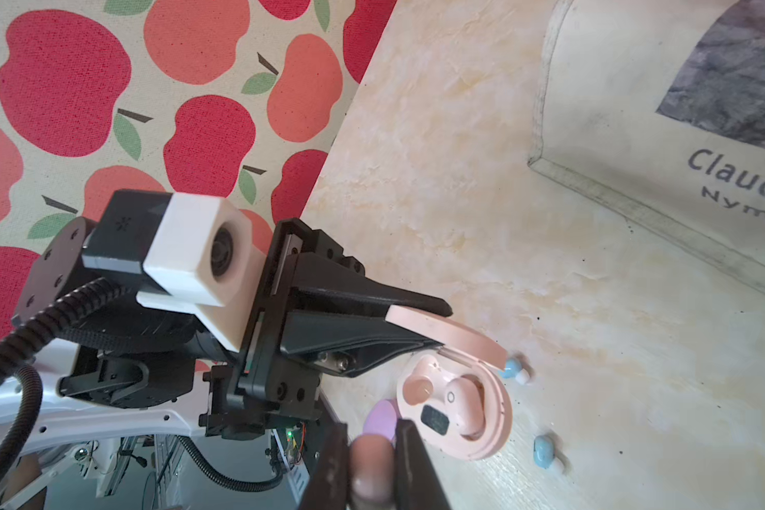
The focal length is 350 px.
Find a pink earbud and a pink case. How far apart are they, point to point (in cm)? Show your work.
Pink earbud: at (463, 399), depth ~ 15.1 cm
Pink case: at (470, 356), depth ~ 14.0 cm
Offset across the image ~ 2.1 cm
Depth offset = 15.1 - 14.0 = 1.1 cm
Straight-line distance = sqrt(offset across the image**2 + depth offset**2) = sqrt(2.1**2 + 1.1**2) = 2.4 cm
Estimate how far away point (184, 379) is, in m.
0.238
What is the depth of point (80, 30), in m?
0.480
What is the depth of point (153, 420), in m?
0.380
